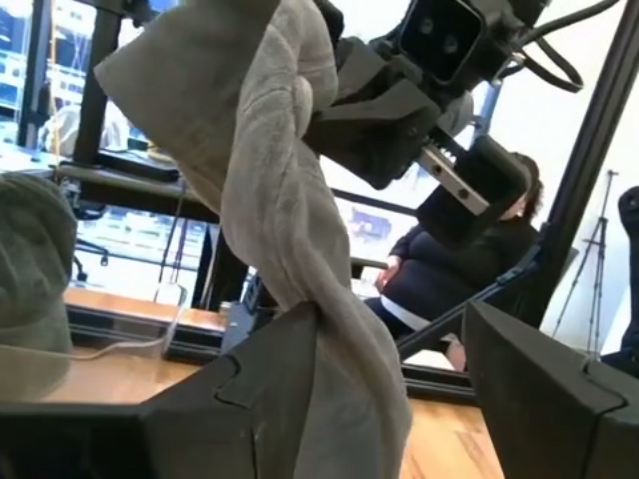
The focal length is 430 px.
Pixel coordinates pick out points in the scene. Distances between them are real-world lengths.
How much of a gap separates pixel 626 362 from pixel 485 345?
0.799 m

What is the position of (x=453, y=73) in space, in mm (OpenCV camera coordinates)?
(78, -96, 247)

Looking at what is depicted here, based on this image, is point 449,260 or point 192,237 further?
point 449,260

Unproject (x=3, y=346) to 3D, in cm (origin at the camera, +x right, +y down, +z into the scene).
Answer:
(-27.4, 9.3, 38.2)

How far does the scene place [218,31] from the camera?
0.527ft

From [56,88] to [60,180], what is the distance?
2601 millimetres

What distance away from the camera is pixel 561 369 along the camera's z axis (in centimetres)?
6.7

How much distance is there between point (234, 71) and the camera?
0.162 meters

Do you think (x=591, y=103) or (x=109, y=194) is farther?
(x=109, y=194)

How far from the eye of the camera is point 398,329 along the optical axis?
1.557m

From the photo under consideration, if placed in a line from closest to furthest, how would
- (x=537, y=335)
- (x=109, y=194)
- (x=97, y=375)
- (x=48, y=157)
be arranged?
(x=537, y=335) → (x=97, y=375) → (x=109, y=194) → (x=48, y=157)

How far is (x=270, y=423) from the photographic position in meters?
0.069

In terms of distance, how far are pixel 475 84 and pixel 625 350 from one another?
0.676 metres

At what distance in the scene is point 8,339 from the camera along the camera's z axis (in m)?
0.399

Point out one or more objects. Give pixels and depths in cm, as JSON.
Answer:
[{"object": "hanging cloth", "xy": [337, 347], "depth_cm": 11.1}]

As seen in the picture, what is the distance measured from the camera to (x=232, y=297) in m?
1.068

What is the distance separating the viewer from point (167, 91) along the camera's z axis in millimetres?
164

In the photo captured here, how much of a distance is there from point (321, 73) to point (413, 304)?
1444 mm
